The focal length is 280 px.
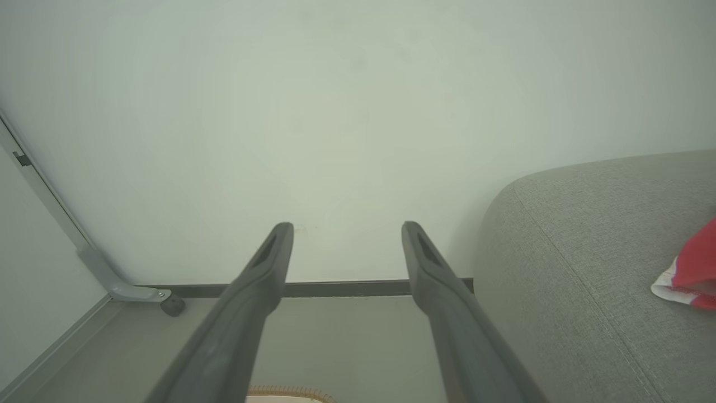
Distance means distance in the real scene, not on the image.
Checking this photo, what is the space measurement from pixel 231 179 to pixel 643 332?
63.4 cm

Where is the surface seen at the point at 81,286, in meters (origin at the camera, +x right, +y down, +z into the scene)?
(-0.751, 0.172, 0.703)

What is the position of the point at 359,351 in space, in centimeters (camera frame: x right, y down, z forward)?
(0.2, 27.1, 57.3)

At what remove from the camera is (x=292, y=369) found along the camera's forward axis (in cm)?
56.4

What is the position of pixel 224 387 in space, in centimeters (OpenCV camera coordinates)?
(-3.0, 3.7, 6.0)

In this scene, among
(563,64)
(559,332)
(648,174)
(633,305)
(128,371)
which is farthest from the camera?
(128,371)

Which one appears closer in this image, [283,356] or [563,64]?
[563,64]

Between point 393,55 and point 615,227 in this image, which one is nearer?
point 615,227

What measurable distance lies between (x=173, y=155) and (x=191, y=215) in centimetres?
14.7

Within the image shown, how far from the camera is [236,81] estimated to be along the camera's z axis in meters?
0.464

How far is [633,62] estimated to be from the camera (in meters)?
0.359

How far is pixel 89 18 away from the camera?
17.13 inches

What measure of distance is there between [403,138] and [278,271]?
0.426 meters

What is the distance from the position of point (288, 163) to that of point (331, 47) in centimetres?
21.5

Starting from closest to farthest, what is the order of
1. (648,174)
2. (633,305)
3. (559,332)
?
(633,305), (559,332), (648,174)

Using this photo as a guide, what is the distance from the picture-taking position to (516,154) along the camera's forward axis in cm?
45.6

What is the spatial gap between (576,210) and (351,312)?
1.659 ft

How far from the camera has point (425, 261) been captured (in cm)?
9.0

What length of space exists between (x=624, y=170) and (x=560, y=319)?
243 millimetres

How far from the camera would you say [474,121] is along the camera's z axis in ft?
1.444

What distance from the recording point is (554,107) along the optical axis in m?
0.409

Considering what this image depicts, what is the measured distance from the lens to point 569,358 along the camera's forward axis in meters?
0.220
